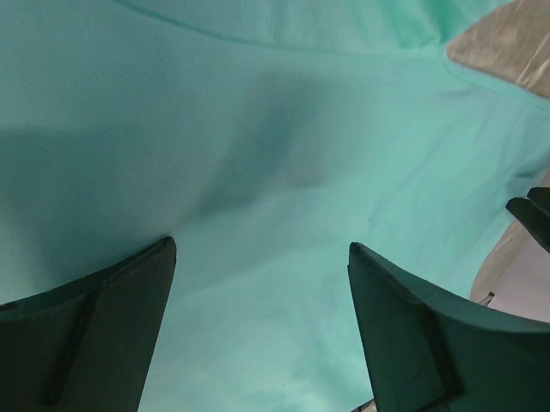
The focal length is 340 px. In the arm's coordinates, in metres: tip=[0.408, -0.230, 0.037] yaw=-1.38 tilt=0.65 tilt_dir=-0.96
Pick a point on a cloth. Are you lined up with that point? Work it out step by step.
Cloth: pixel (275, 154)
Spot straight below the gripper: (237, 223)
Offset right in the image ≈ 0.021 m
Offset up in the image ≈ 0.032 m
Image right, in the arm's axes = (cos(yaw), sin(yaw)) = (cos(-1.38), sin(-1.38)) = (0.190, -0.982)
Image up, in the arm's axes = (-sin(yaw), cos(yaw)) = (0.982, 0.190)
Move = offset right × image right + offset up × image up = 0.021 × (0.190, -0.982) + 0.032 × (0.982, 0.190) = (0.035, -0.015) m
Goal = tip + move = (0.408, -0.230) + (0.035, -0.015) = (0.443, -0.245) m
Length of the move = √(0.035² + (-0.015)²) = 0.038 m
Lined up (within 0.02 m)? 0.038 ≥ 0.02, so no
